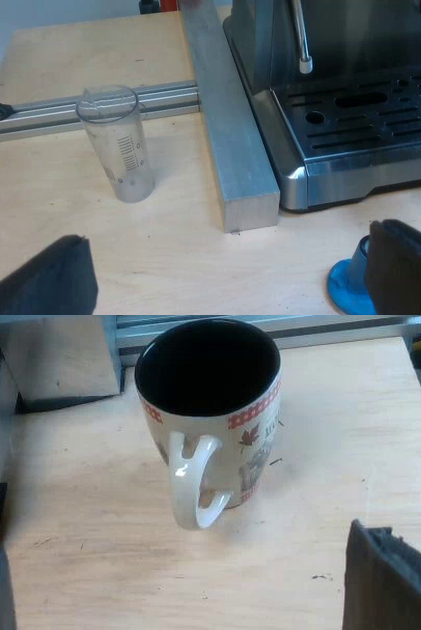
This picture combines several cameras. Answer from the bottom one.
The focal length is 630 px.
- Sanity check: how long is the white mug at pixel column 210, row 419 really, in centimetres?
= 11.7
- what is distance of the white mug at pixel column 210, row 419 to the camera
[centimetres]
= 33.3
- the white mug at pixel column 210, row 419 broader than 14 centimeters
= No.
